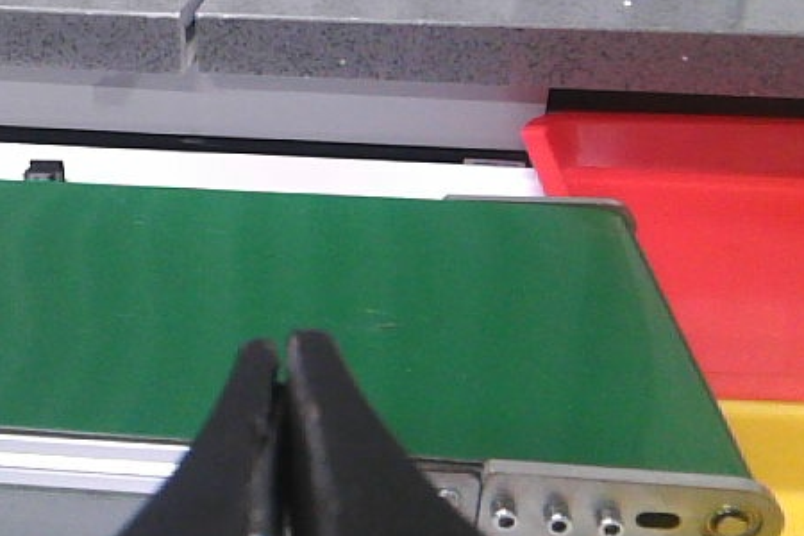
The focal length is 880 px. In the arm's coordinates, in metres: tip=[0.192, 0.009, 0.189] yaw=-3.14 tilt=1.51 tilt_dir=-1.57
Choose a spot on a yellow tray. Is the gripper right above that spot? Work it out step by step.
Yellow tray: at (795, 443)
Where the gripper would land: below the image
Offset right in the image ≈ 0.187 m
Offset up in the image ≈ 0.162 m
Image right, in the arm's axes = (cos(yaw), sin(yaw)) = (cos(-3.14), sin(-3.14)) = (-1.000, -0.002)
Image up, in the arm's axes = (-sin(yaw), cos(yaw)) = (0.002, -1.000)
Move = offset right × image right + offset up × image up = 0.187 × (-1.000, -0.002) + 0.162 × (0.002, -1.000) = (-0.187, -0.162) m
Goal = tip + move = (0.192, 0.009) + (-0.187, -0.162) = (0.005, -0.153) m
Length of the move = √((-0.187)² + (-0.162)²) = 0.247 m
Lined up (within 0.02 m)? 0.247 ≥ 0.02, so no
